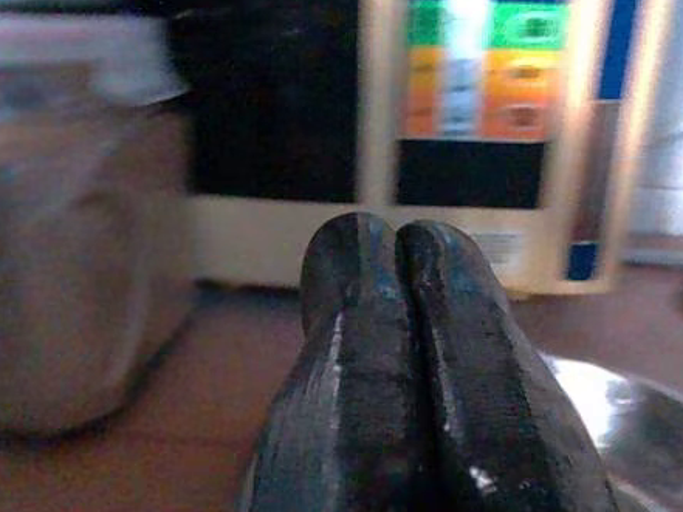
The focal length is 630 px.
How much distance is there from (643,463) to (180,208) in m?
0.200

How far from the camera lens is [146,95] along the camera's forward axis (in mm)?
223

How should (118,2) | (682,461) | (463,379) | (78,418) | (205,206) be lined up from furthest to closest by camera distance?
(205,206) → (118,2) → (78,418) → (682,461) → (463,379)

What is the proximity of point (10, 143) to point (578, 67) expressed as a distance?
0.221m

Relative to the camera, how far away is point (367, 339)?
0.219ft

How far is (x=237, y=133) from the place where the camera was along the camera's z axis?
0.280 m

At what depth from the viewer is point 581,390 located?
215 mm

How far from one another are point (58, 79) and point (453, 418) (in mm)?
186

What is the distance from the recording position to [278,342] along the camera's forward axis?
0.954 ft

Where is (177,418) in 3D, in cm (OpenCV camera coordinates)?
(-6.4, 6.3, 24.4)

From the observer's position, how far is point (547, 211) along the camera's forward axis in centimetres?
28.5

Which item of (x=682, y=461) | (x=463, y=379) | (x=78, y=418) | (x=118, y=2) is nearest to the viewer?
(x=463, y=379)

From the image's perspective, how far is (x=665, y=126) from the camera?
1.387 feet

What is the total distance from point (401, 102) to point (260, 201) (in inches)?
3.16

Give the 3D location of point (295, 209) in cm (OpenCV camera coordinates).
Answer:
(-2.2, -2.2, 29.1)

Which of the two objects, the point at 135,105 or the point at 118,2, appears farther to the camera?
the point at 118,2

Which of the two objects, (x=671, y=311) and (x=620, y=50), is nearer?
(x=620, y=50)

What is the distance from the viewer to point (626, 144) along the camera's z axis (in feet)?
0.908

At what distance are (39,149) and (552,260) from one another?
0.224 meters

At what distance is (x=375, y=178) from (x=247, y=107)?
0.216 feet

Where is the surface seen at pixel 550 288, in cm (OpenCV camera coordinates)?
(10.3, 1.6, 30.2)

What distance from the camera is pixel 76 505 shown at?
0.673ft
